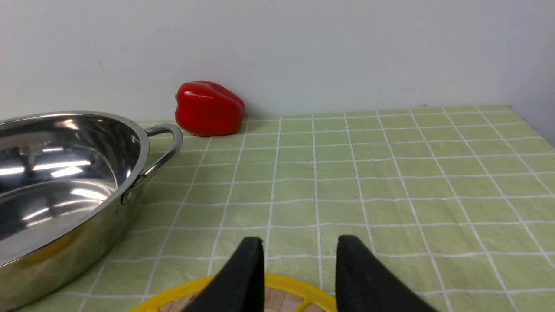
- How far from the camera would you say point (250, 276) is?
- 3.5 in
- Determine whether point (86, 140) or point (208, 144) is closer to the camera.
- point (86, 140)
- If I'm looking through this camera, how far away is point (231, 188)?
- 17.4 in
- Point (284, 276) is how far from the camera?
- 12.4 in
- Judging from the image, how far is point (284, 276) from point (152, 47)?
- 14.6 in
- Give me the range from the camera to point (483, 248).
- 13.1 in
